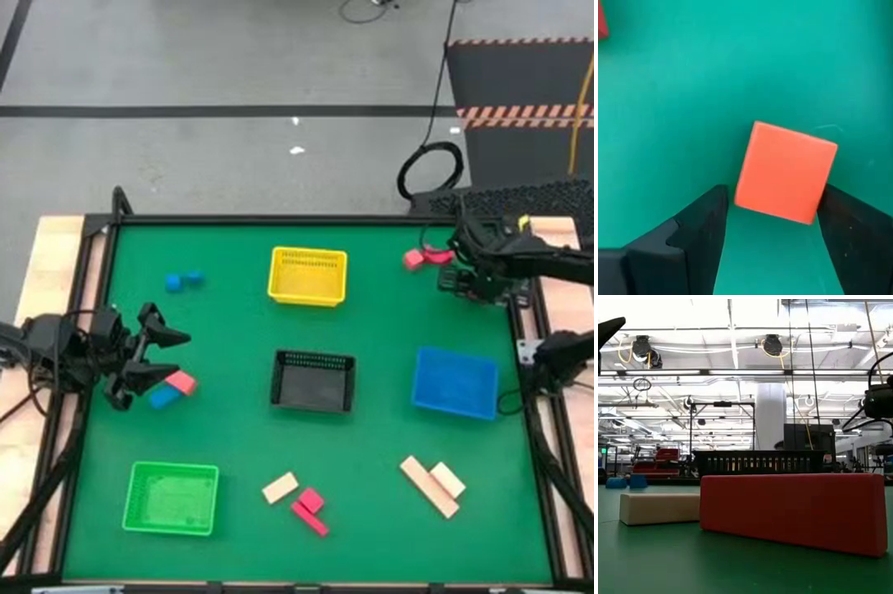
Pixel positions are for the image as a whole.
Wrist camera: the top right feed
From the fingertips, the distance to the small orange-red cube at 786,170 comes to 0.02 m.
